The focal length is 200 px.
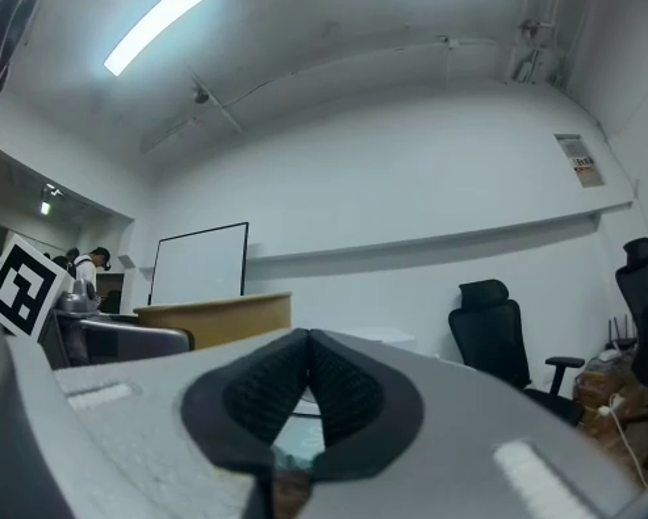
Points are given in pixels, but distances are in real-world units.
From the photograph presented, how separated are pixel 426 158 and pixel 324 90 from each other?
1.24 m

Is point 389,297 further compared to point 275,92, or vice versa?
point 275,92

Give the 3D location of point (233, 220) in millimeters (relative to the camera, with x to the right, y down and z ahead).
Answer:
(-828, -348, 1670)

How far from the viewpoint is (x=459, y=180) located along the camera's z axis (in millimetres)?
1203

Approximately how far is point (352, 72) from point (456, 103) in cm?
101.8

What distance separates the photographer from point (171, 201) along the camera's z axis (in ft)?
6.73

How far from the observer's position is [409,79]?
142.7cm

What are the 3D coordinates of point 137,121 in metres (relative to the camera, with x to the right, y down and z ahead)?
(-2.408, -1.707, 1.532)

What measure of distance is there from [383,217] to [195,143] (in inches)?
99.17

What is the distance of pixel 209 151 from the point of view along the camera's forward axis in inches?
80.06

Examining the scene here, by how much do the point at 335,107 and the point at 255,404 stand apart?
7.283 ft

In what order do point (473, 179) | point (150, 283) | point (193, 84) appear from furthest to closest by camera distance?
1. point (150, 283)
2. point (193, 84)
3. point (473, 179)

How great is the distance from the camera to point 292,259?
158.0cm

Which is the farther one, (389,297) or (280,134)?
(280,134)

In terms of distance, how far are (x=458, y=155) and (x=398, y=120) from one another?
0.59 metres

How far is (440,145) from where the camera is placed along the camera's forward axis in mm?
1283

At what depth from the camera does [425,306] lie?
1.26 metres

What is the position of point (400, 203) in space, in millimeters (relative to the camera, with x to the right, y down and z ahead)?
(535, -381, 1299)

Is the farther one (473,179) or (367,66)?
(367,66)

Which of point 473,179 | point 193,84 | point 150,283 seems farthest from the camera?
point 150,283

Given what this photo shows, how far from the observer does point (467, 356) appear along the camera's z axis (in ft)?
3.25

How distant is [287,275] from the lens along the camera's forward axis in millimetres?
1568

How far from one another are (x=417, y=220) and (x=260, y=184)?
134.2 centimetres
